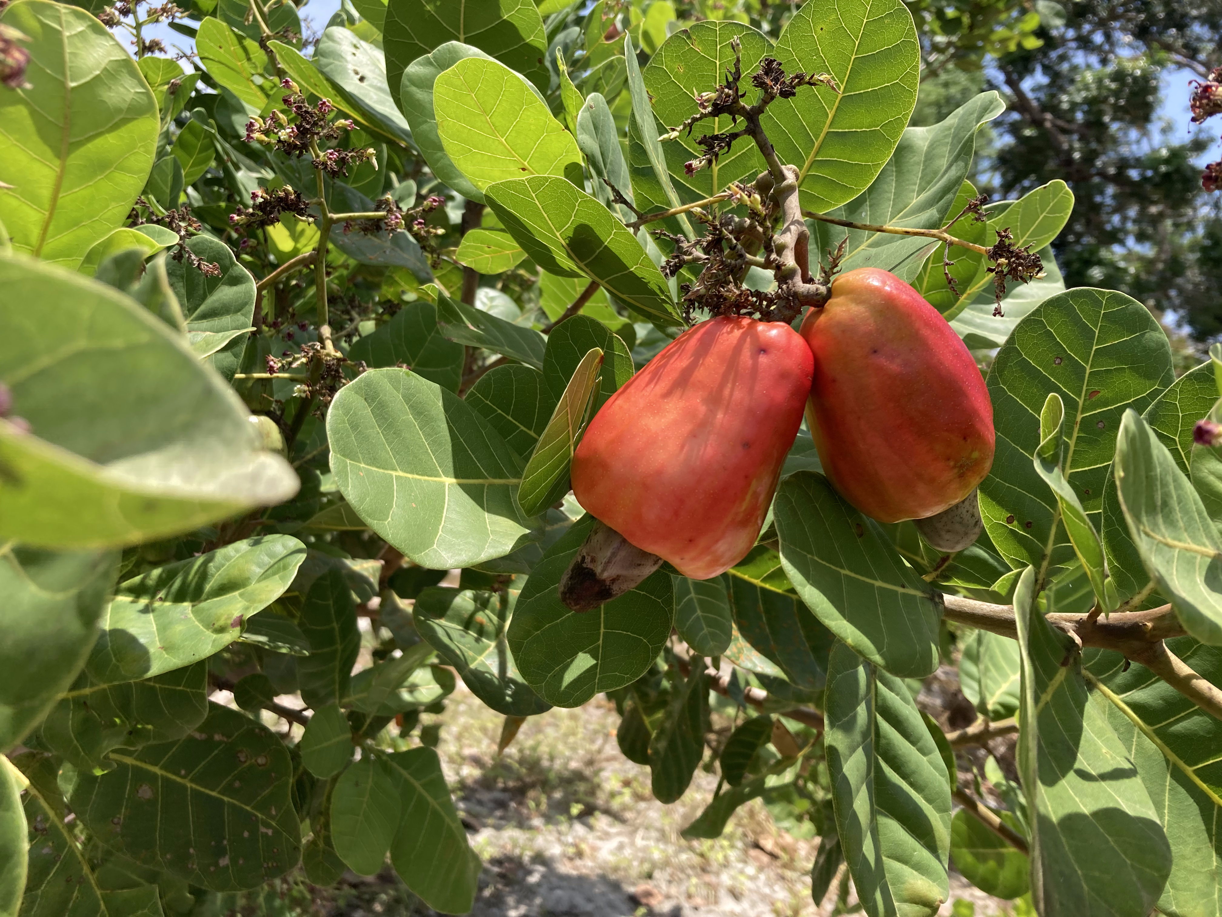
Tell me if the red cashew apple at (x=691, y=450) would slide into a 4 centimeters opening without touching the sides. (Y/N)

N.

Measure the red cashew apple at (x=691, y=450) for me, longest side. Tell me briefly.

Roughly 10.1 centimeters at its longest.

